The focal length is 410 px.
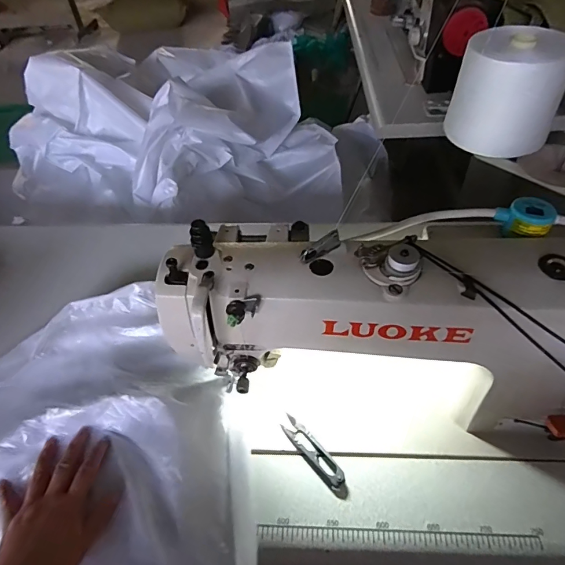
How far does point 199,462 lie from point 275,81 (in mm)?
1289

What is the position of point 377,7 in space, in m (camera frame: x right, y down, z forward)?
(0.368, -1.062, 1.597)

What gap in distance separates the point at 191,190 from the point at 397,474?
830 millimetres

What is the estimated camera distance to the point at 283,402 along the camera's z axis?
0.518m

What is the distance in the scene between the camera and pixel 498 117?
66.6cm

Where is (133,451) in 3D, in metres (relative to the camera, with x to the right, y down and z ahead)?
(-0.172, 0.195, 0.478)

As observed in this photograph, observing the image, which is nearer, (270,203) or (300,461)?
(300,461)

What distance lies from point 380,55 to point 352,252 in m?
1.187

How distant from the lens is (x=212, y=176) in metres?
1.088

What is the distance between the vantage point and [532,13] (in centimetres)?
87.6

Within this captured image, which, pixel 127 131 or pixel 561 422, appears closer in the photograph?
pixel 561 422

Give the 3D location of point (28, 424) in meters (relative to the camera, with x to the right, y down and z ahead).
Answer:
(-0.298, 0.166, 0.485)

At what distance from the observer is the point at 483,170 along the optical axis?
118.0cm

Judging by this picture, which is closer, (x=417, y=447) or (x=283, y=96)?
(x=417, y=447)

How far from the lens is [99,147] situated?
3.614ft

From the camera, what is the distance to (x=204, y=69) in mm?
1492

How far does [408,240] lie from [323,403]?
0.245 meters

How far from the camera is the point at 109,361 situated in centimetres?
56.2

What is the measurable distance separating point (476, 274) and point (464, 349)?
68 mm

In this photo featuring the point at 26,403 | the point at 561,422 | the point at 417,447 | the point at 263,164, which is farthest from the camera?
the point at 263,164

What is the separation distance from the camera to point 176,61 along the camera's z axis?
1.532 m

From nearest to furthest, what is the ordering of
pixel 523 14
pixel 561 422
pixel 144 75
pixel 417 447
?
pixel 561 422
pixel 417 447
pixel 523 14
pixel 144 75

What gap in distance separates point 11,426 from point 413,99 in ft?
3.944
